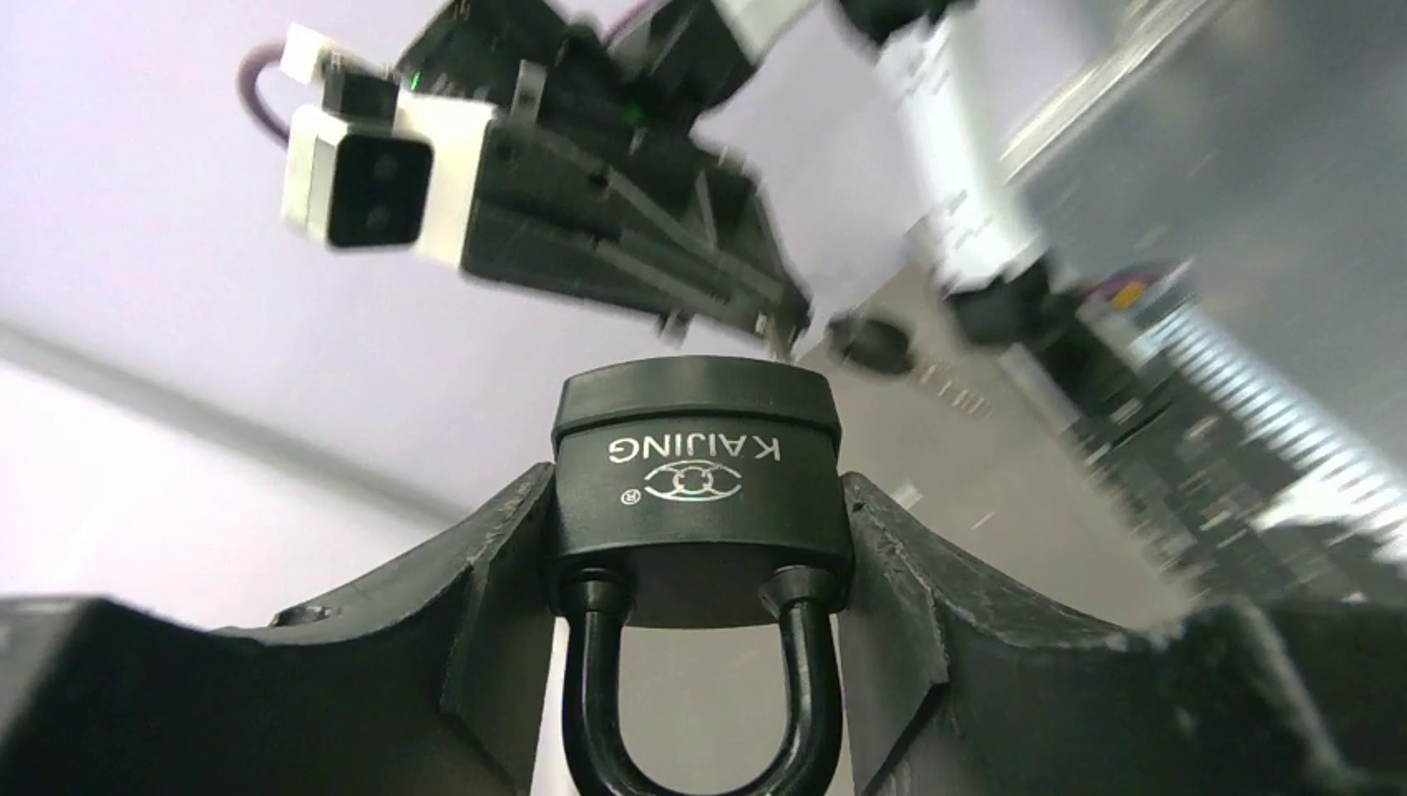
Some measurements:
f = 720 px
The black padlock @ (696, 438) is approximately 5.1 cm in width.
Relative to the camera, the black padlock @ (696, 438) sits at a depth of 13.1 cm.
